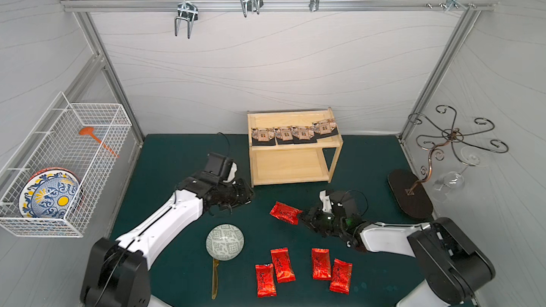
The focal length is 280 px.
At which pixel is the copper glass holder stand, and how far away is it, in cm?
(411, 192), 102.5 cm
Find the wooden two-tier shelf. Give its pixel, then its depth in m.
(312, 163), 1.124 m
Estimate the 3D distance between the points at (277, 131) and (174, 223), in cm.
53.2
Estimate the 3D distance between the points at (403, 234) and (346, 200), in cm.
19.5
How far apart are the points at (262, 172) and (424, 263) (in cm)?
68.3
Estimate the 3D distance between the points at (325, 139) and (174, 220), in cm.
58.8
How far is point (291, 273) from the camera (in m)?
0.844
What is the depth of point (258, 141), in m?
0.922
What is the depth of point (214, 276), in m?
0.856
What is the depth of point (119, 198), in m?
1.093
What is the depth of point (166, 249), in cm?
52.1
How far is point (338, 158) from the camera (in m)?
0.967
